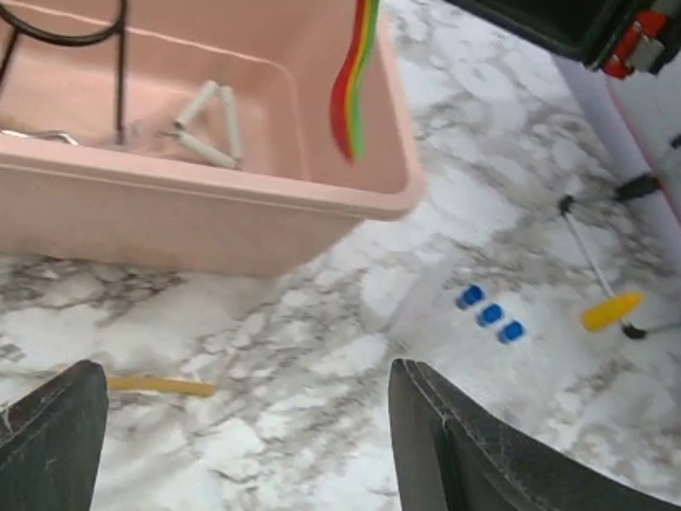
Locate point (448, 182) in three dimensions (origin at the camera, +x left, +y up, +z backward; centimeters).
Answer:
(-9.9, 6.7, -68.0)

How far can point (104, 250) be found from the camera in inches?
17.47

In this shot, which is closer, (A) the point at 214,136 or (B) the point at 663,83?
(A) the point at 214,136

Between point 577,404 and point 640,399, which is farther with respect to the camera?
point 640,399

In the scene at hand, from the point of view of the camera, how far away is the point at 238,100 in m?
0.58

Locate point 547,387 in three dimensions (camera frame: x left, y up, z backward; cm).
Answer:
(-17.5, -11.3, -62.0)

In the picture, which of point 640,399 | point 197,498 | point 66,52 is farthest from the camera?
point 640,399

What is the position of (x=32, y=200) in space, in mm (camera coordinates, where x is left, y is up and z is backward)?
(162, 29, -365)

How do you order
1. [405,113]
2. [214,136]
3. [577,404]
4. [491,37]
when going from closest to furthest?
[405,113], [214,136], [577,404], [491,37]

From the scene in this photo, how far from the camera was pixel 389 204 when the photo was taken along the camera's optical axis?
0.41 metres

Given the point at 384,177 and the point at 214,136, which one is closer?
the point at 384,177

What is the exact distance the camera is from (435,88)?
2.426 ft

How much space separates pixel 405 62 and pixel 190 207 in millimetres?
404

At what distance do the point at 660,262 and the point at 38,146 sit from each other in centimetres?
67.5

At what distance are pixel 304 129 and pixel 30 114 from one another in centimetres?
19.9

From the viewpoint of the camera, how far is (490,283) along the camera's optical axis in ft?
2.12

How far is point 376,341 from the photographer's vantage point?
0.55 metres

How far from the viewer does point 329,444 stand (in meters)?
0.49

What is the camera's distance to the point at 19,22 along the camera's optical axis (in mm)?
366

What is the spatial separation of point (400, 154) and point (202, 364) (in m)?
0.19

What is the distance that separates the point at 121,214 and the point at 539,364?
394mm

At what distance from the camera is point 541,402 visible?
0.61 m

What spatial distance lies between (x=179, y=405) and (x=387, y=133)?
8.56 inches
